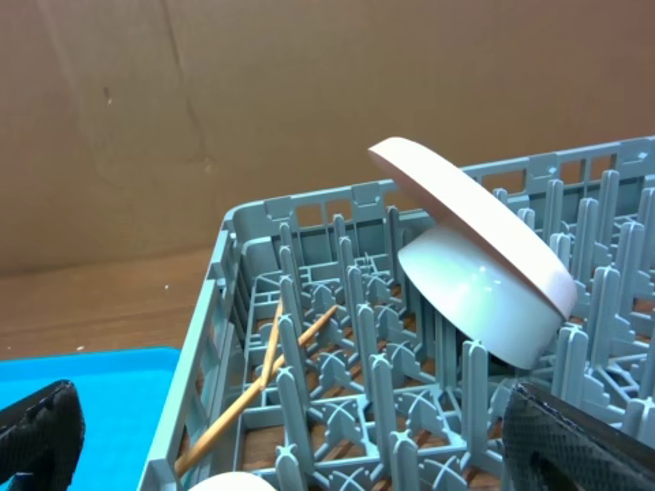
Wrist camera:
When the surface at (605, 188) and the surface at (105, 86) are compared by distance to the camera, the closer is the surface at (605, 188).
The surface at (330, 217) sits 19.5 inches from the camera.
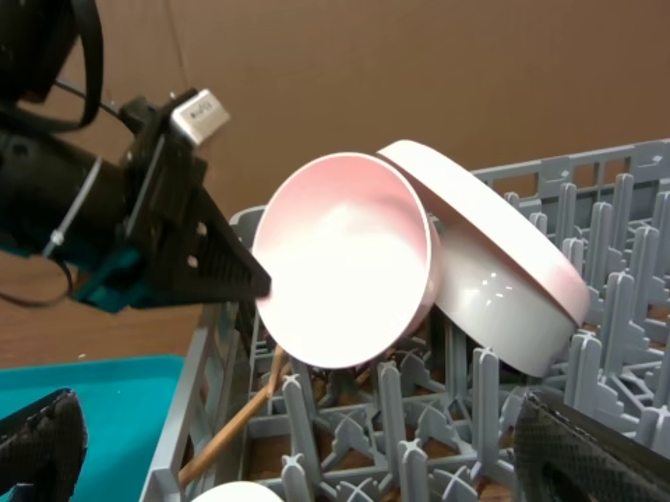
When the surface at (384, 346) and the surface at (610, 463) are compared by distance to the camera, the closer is the surface at (610, 463).
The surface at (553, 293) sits 10.2 inches from the camera.
